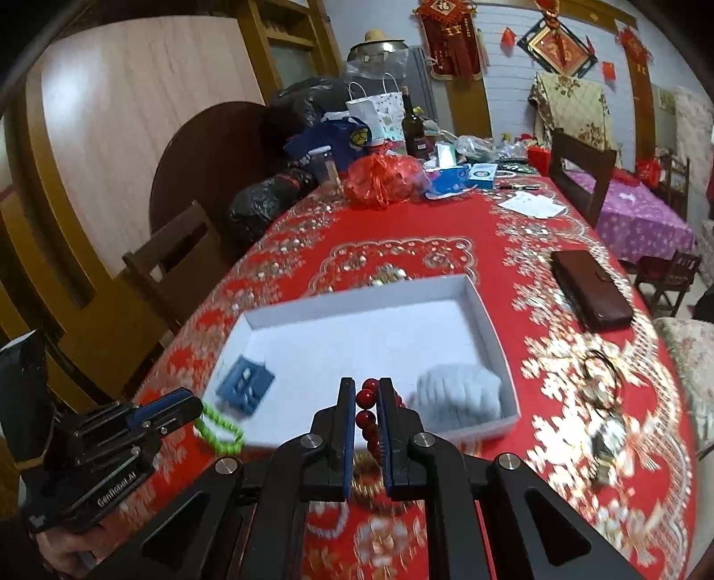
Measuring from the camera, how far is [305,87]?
1.011 m

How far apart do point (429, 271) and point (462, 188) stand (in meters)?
0.370

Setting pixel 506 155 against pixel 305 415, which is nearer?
pixel 305 415

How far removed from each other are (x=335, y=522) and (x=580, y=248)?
0.553m

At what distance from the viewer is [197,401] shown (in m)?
0.169

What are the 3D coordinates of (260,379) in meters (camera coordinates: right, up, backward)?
(-0.117, -0.073, -0.307)

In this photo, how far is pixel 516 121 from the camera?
1787 mm

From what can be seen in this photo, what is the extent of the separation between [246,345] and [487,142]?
1019 mm

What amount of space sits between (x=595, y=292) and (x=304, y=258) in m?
0.529

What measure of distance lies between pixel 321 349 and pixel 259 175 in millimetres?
1272

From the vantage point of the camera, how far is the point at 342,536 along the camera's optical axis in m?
0.180

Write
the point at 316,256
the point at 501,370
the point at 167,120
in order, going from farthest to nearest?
the point at 167,120 > the point at 316,256 > the point at 501,370

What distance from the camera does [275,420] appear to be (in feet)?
0.936

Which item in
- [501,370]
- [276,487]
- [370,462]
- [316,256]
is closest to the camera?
[276,487]

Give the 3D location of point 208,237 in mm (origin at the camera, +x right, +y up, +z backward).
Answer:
(-575, 306, -908)

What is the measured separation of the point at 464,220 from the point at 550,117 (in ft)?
7.890

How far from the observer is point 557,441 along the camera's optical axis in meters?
0.187

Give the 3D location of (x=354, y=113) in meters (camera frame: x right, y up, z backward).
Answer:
(-0.017, 0.790, -0.856)

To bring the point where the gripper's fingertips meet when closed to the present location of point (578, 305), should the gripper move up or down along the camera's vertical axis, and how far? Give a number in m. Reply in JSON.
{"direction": "up", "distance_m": 0.052}

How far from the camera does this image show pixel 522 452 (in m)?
0.194

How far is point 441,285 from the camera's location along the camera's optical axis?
0.352m

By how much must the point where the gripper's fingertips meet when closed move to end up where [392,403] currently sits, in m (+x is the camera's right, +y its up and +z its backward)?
(0.011, 0.006, 0.034)

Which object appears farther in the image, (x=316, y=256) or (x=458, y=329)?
(x=316, y=256)

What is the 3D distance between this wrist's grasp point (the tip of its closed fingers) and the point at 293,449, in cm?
6.3

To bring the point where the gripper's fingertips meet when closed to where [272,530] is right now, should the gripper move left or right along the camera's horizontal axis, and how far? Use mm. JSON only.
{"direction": "left", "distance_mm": 19}

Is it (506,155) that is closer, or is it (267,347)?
(267,347)

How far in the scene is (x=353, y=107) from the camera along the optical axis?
2.751 ft
